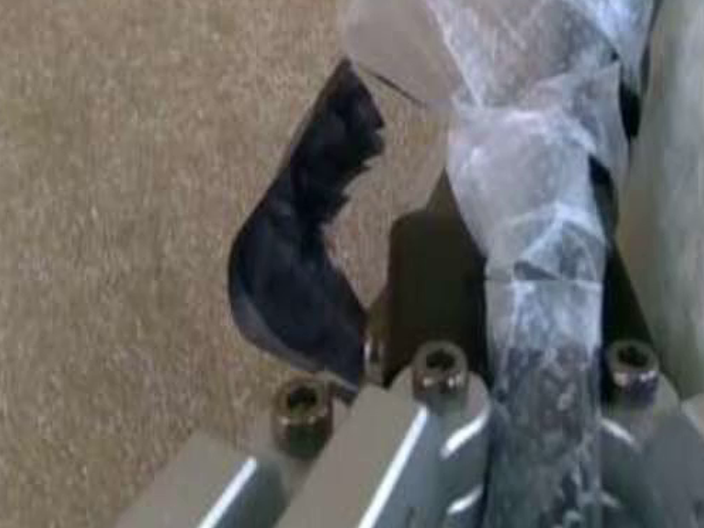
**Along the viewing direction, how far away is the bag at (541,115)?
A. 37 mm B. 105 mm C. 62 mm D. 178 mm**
B. 105 mm

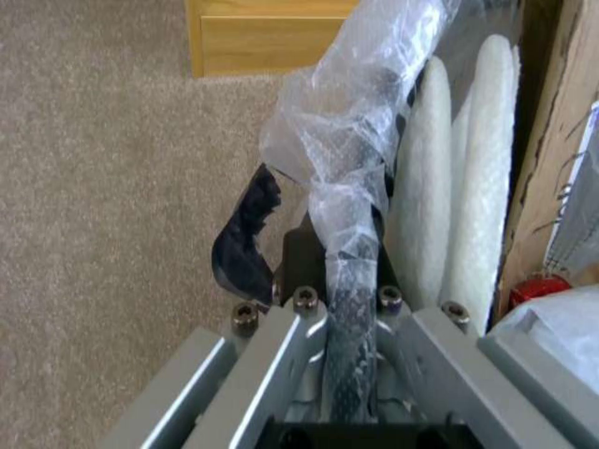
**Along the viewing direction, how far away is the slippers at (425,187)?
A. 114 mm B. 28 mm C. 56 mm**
A. 114 mm

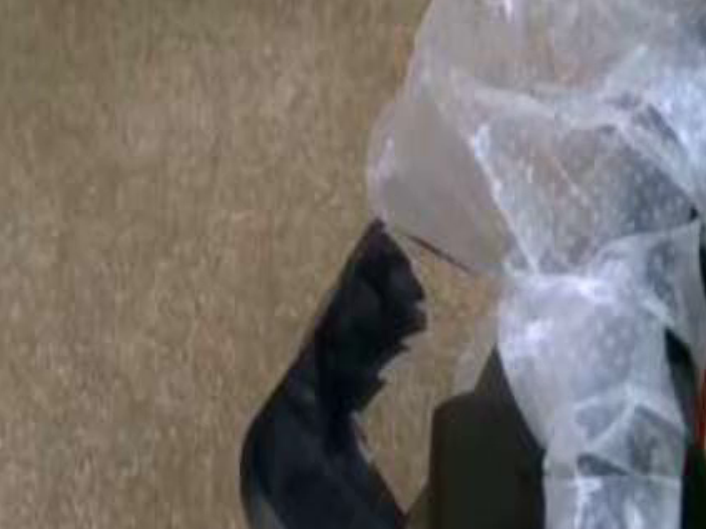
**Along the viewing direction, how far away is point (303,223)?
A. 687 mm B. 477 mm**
B. 477 mm

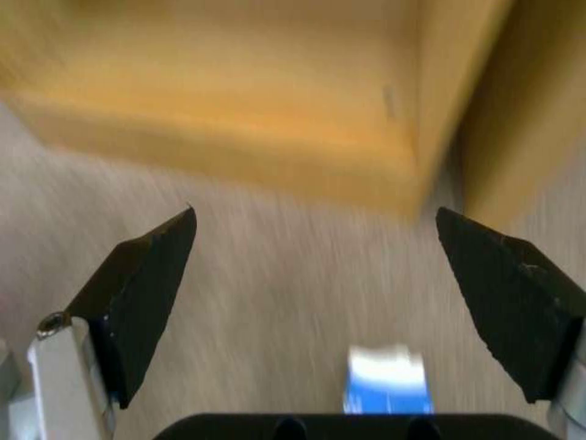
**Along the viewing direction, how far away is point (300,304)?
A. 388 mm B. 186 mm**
A. 388 mm

